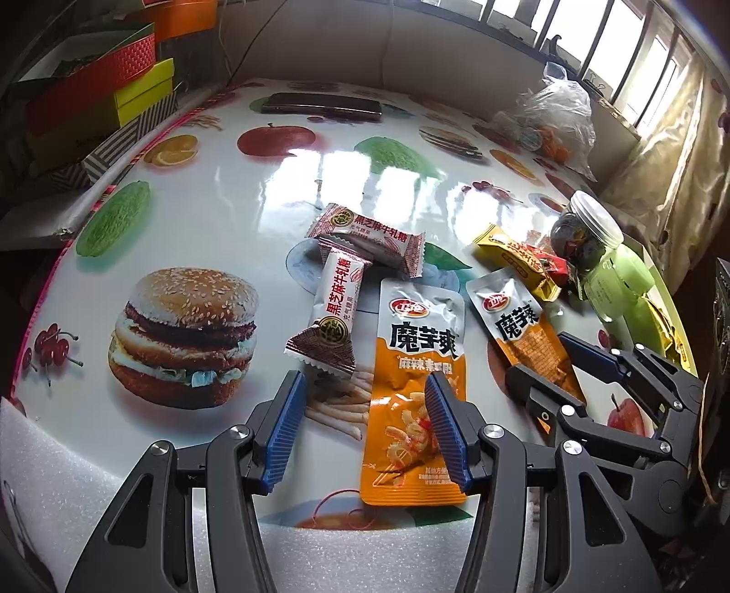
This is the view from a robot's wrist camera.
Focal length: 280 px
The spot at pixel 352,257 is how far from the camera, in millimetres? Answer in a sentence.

The spot at pixel 352,257 has a depth from the camera of 154 millimetres.

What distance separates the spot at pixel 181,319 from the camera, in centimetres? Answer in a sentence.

The distance from the camera to the spot at pixel 181,319 is 13.2 centimetres.

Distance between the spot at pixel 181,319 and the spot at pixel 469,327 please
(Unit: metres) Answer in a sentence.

Measured point to point, the spot at pixel 181,319 and the spot at pixel 469,327 are 0.168 metres apart.

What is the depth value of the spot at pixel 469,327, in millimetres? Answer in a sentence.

The estimated depth of the spot at pixel 469,327 from the camera is 163 millimetres.

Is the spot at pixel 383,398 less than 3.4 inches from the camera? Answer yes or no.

No.

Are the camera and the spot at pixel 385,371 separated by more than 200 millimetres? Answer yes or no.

No.

